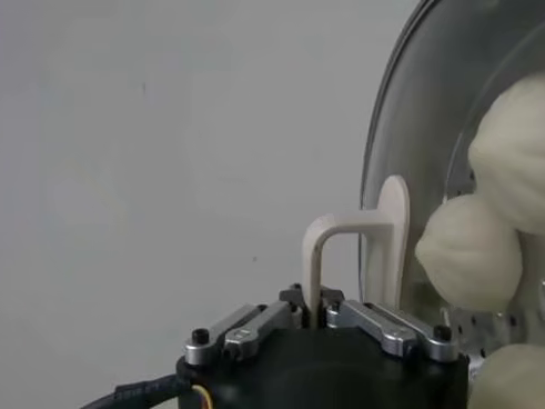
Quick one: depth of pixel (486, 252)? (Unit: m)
about 0.206 m

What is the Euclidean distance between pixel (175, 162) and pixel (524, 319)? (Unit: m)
about 0.405 m

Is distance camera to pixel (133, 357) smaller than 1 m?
yes

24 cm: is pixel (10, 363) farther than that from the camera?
yes

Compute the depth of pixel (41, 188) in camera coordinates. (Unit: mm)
about 497 mm

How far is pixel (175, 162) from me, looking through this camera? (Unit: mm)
about 480 mm

